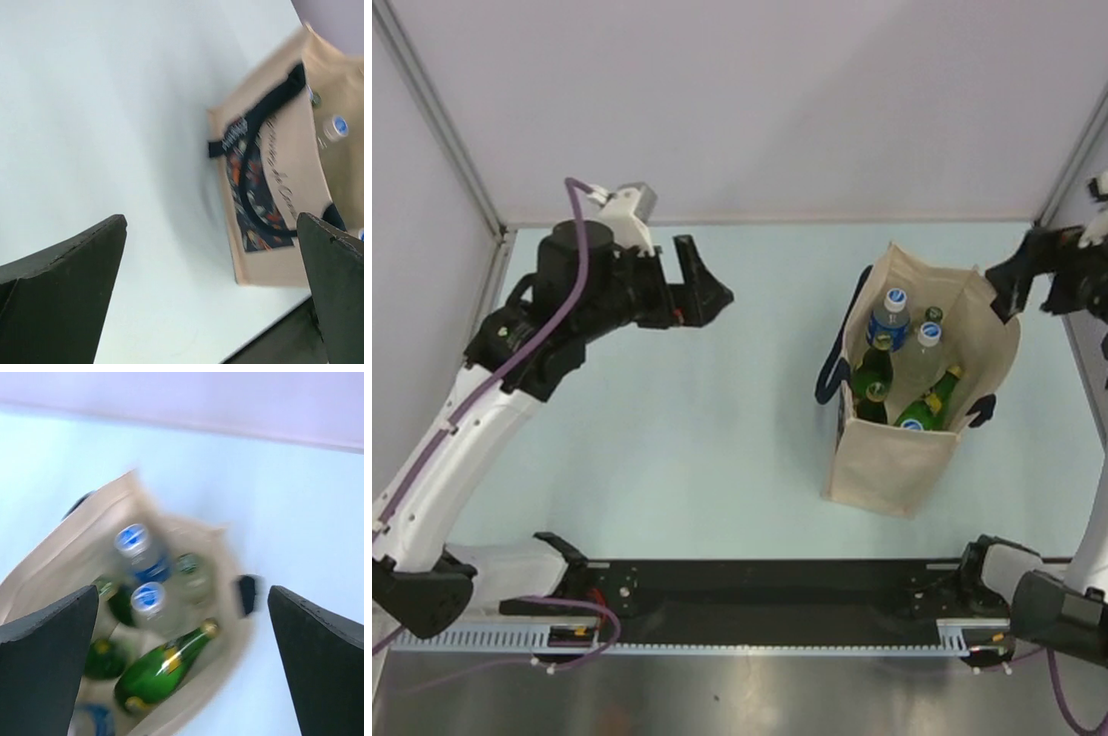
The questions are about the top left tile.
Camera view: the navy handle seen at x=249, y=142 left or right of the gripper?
Right
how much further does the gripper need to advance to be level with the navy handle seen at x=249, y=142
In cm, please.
23.2 cm
